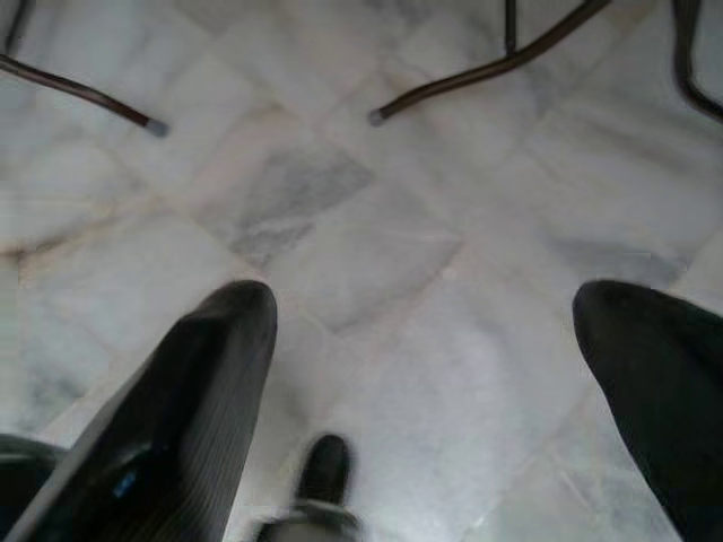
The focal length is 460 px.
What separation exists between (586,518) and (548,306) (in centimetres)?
28.5

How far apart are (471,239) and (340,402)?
318 millimetres

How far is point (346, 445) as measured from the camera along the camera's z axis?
633 millimetres

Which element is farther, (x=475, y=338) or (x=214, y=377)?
(x=475, y=338)

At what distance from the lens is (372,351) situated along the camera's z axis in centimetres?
67.1

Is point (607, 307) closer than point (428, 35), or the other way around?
point (607, 307)

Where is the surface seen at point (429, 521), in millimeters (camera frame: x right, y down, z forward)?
(90, 327, 611)

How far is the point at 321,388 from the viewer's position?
2.160 ft

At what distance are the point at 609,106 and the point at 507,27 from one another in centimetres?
26.5

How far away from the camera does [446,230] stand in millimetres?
725

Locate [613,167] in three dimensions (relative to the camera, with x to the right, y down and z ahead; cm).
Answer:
(44.1, -18.8, 79.8)

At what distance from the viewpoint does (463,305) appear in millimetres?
686

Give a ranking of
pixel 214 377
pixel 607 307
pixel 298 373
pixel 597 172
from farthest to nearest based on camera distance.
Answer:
1. pixel 597 172
2. pixel 298 373
3. pixel 607 307
4. pixel 214 377

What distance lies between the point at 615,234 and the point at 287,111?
0.60 meters

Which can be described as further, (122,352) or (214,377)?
(122,352)

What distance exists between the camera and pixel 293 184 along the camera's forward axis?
0.76 meters

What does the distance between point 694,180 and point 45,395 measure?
1108 mm

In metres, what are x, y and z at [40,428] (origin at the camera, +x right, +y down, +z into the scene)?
(-0.464, 0.221, 0.663)

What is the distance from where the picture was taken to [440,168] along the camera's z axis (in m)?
0.77

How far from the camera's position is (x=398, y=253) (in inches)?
28.06

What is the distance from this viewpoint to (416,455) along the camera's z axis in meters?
0.63

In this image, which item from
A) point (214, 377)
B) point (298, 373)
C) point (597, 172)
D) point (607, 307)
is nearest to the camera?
point (214, 377)

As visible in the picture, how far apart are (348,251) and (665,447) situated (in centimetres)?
65.1
